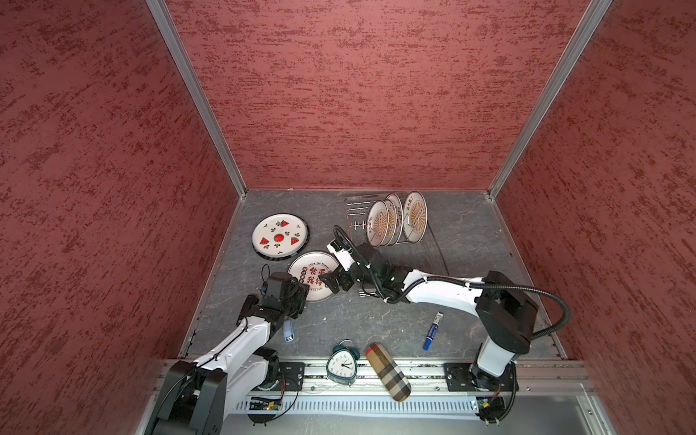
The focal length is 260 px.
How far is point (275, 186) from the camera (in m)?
1.274
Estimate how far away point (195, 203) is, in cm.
92.0
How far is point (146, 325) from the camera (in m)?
0.700
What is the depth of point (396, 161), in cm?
115.3
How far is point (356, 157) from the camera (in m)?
1.136
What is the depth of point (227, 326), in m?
0.843
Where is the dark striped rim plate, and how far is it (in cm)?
(278, 236), 104.1 cm
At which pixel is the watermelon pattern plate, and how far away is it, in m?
(278, 235), 1.042 m
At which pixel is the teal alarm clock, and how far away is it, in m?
(341, 364), 0.736 m
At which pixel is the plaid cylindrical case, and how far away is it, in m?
(400, 389), 0.706 m
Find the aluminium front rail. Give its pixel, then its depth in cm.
(427, 378), 76.7 cm
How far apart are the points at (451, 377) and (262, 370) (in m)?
0.516
